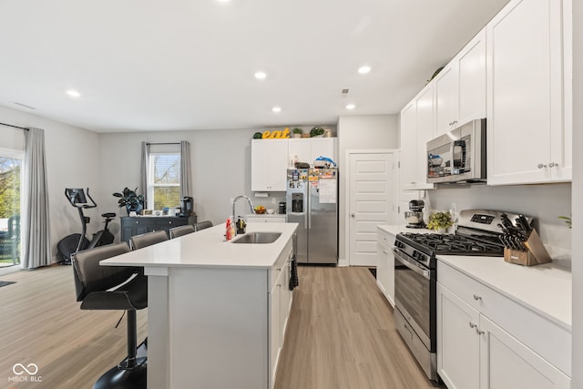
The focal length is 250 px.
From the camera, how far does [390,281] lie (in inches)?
105

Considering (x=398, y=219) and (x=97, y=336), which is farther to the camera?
(x=398, y=219)

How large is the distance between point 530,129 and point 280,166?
12.8 feet

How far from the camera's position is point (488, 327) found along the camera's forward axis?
1.16 metres

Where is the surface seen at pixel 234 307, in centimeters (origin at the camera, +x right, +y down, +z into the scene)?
(-32, 64, 141)

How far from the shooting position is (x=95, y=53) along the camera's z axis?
2570mm

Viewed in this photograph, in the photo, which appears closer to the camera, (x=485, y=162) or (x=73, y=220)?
(x=485, y=162)

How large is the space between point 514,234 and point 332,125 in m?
4.07

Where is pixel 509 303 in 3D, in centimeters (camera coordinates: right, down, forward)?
(90, 45, 104)

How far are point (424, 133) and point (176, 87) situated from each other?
3.16m

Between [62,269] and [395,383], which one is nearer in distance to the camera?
[395,383]

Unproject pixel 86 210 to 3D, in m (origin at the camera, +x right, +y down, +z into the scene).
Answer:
(-4.53, 0.36, 5.51)

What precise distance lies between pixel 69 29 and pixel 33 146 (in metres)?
3.25

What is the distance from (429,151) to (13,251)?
6375mm

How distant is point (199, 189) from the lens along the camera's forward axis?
5.51 m

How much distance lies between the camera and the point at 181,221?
5.01 m

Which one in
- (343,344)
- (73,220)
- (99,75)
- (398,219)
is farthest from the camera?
(73,220)

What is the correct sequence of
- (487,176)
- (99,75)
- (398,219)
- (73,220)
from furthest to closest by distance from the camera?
(73,220), (398,219), (99,75), (487,176)

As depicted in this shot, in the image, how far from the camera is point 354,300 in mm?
3018

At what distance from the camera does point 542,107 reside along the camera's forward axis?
4.05 feet

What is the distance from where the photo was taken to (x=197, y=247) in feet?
6.07

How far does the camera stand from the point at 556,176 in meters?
1.17

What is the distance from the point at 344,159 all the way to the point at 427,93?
2.11m
